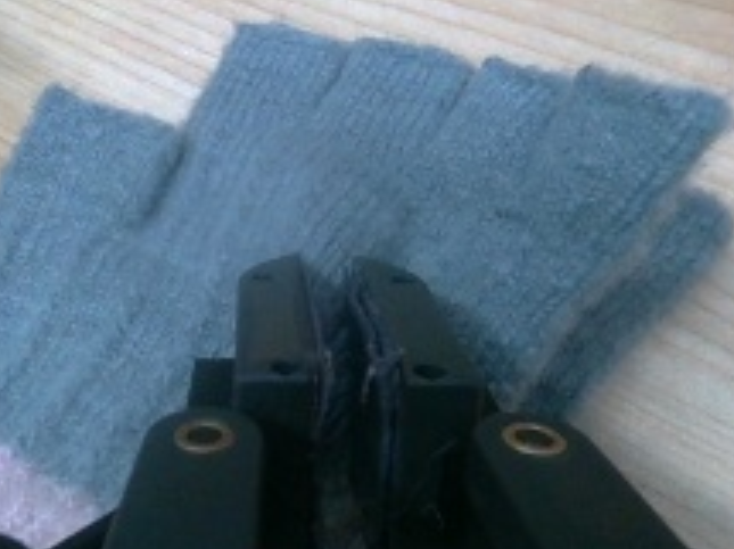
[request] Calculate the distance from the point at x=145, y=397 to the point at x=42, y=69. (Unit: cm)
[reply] 10.8cm
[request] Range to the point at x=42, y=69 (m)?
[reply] 0.170m
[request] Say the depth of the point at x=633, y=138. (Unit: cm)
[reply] 10.7cm
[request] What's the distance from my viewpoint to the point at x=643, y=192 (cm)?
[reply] 10.6cm
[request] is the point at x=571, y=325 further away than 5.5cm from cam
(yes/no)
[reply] Yes
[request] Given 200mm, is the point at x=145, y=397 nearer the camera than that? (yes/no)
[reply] Yes
